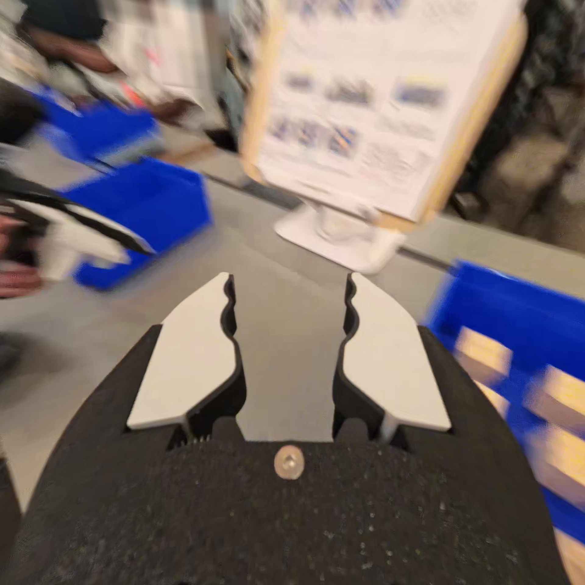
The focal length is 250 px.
Q: Does the camera see the spot at pixel (161, 134) from a shorter distance than the spot at pixel (491, 295)? True or false?
A: false
Q: Please verify whether the lens is less than 240cm from the spot at pixel (136, 98). True or false?
A: true
Q: Can you estimate how far the spot at pixel (136, 98) is from the spot at pixel (355, 309)? Measure in centimetres. Roughly is fine.
A: about 159cm
Q: Which is closer to where the photo was taken from, the spot at pixel (355, 309) or the spot at pixel (143, 62)?
A: the spot at pixel (355, 309)
Q: How far is the spot at pixel (33, 336) away from the spot at pixel (491, 295)? Measure in centimetres. Roughly is fine.
A: about 64cm
